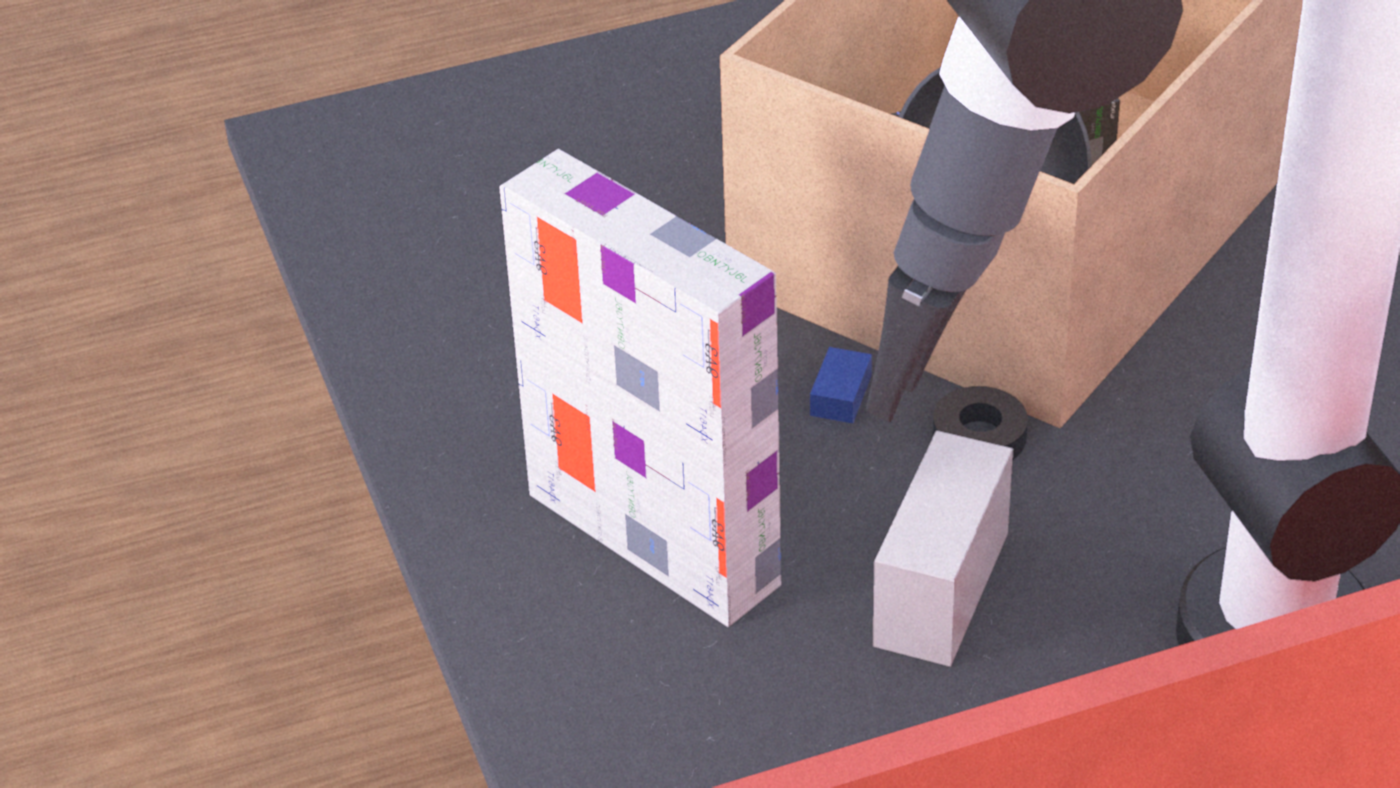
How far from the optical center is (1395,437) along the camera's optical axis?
2073 mm

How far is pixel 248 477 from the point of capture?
319.4 centimetres

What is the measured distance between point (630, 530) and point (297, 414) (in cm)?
136.1

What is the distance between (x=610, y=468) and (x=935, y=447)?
225 millimetres

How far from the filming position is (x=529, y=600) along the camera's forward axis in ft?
6.483

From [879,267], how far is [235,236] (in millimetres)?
1585

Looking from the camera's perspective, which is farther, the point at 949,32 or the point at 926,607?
the point at 949,32

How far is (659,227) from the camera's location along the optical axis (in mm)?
1826

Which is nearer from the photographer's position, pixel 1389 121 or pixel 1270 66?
pixel 1389 121

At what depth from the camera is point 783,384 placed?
2136 millimetres

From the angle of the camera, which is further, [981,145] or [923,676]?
[923,676]

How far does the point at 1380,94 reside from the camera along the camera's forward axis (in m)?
1.577

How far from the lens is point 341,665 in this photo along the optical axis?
9.763ft

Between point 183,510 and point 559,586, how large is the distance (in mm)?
1266

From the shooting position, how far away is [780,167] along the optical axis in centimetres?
210.9

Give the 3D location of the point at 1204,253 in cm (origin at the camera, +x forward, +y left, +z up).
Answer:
(221.5, -39.5, 11.0)

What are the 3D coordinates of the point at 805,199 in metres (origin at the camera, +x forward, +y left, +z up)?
(2.112, -0.079, 0.145)
